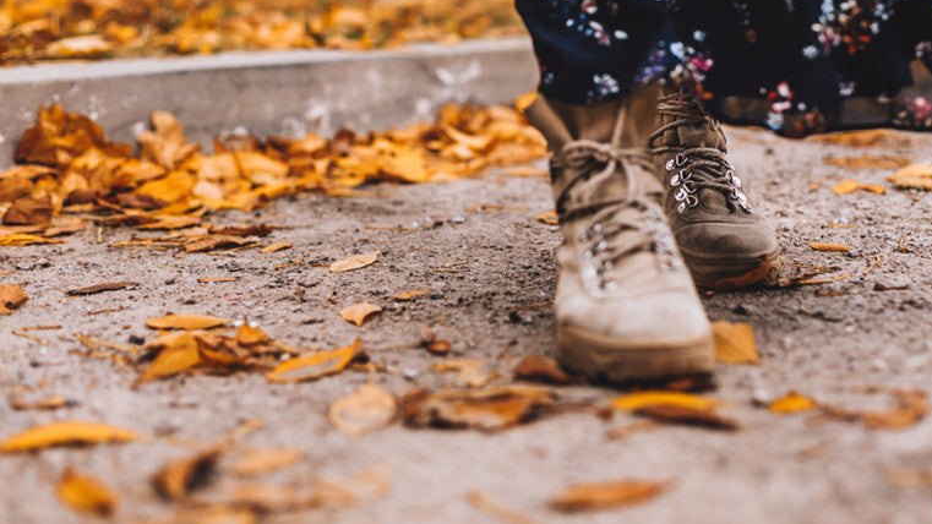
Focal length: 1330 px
How wide does the boot laces at (615,214) measure?
A. 0.7 centimetres B. 6.3 centimetres C. 1.5 centimetres D. 3.1 centimetres
B. 6.3 centimetres
Can u tell how long the yellow leaf at (608,495) is
A. 3.7 centimetres B. 6.5 centimetres
B. 6.5 centimetres
Can you estimate how long the dry brown leaf at (475,407) is?
A. 9.6 centimetres B. 3.3 centimetres C. 5.6 centimetres
A. 9.6 centimetres
How long do you think the curled leaf at (316,365) is?
A. 3.3 centimetres B. 6.5 centimetres
B. 6.5 centimetres
